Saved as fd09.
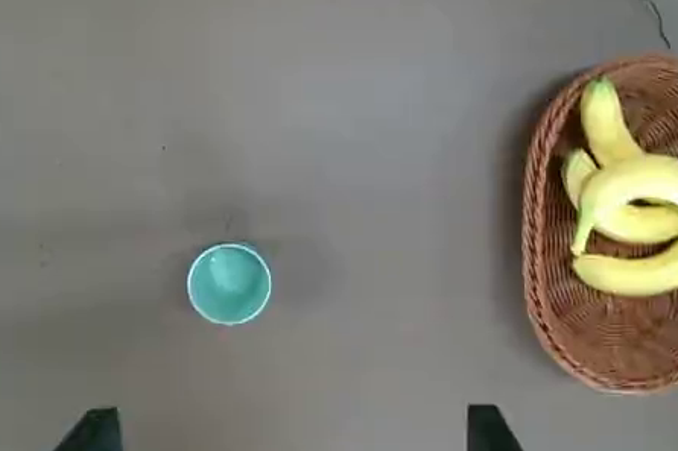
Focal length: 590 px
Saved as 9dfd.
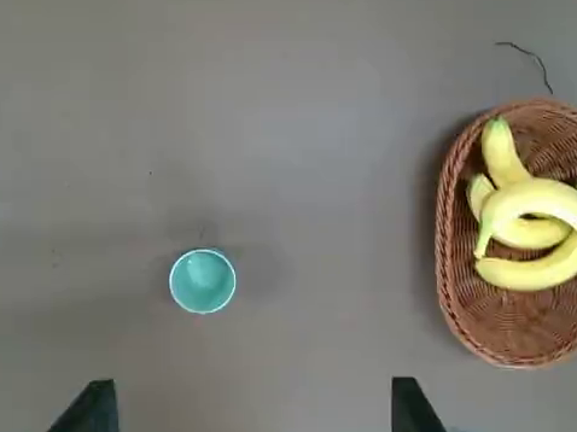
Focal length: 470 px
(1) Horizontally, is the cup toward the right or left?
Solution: Left
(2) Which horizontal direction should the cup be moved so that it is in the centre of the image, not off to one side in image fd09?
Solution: Right
